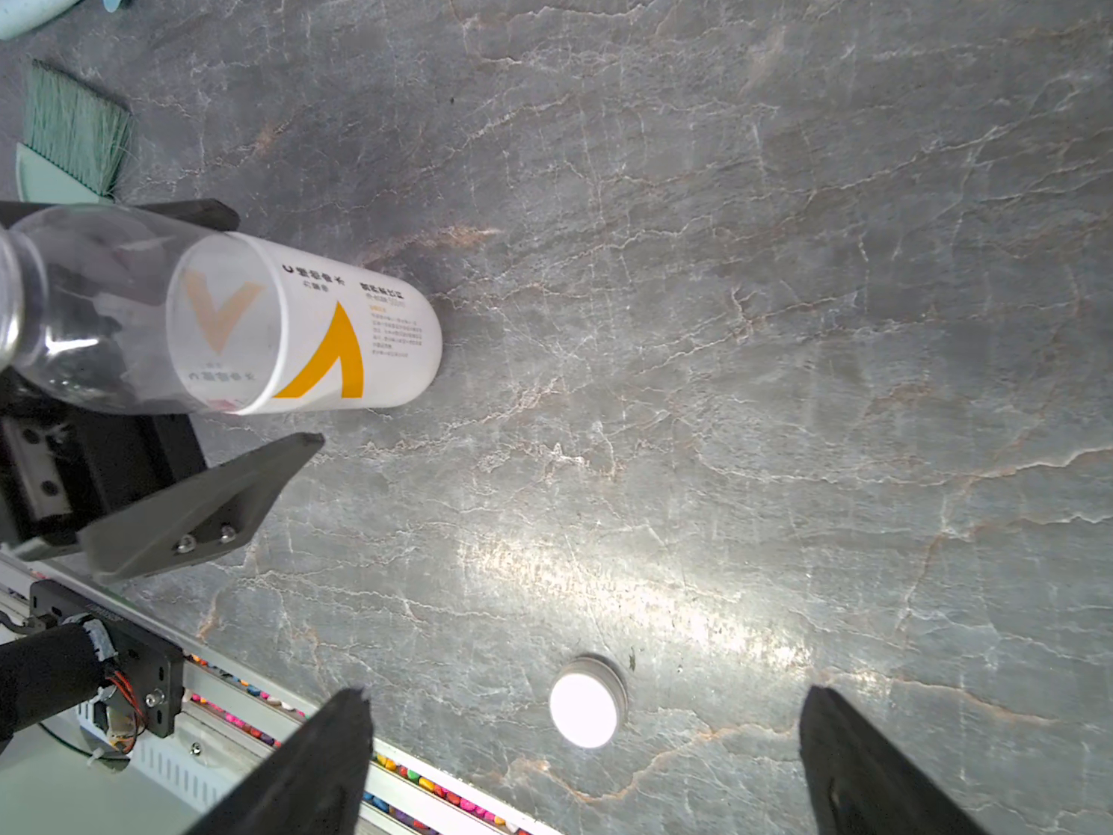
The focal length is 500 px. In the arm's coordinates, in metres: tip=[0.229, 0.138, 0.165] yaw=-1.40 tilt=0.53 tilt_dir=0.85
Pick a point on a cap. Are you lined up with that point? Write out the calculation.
Cap: at (586, 706)
Spot straight below the gripper: (696, 532)
Offset right in the image ≈ -0.052 m
Offset up in the image ≈ -0.086 m
Image right, in the arm's axes = (cos(yaw), sin(yaw)) = (cos(-1.40), sin(-1.40)) = (0.170, -0.985)
Image up, in the arm's axes = (-sin(yaw), cos(yaw)) = (0.985, 0.170)
Move = offset right × image right + offset up × image up = -0.052 × (0.170, -0.985) + (-0.086) × (0.985, 0.170) = (-0.094, 0.037) m
Goal = tip + move = (0.229, 0.138) + (-0.094, 0.037) = (0.135, 0.175) m
Distance to move = √((-0.094)² + 0.037²) = 0.101 m
Lined up (within 0.02 m)? 0.101 ≥ 0.02, so no
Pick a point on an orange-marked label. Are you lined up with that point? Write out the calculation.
Orange-marked label: at (317, 342)
Spot straight below the gripper: (696, 532)
Offset right in the image ≈ -0.138 m
Offset up in the image ≈ 0.079 m
Image right, in the arm's axes = (cos(yaw), sin(yaw)) = (cos(-1.40), sin(-1.40)) = (0.170, -0.985)
Image up, in the arm's axes = (-sin(yaw), cos(yaw)) = (0.985, 0.170)
Move = offset right × image right + offset up × image up = -0.138 × (0.170, -0.985) + 0.079 × (0.985, 0.170) = (0.054, 0.149) m
Goal = tip + move = (0.229, 0.138) + (0.054, 0.149) = (0.283, 0.287) m
Distance to move = √(0.054² + 0.149²) = 0.158 m
Lined up (within 0.02 m)? 0.158 ≥ 0.02, so no
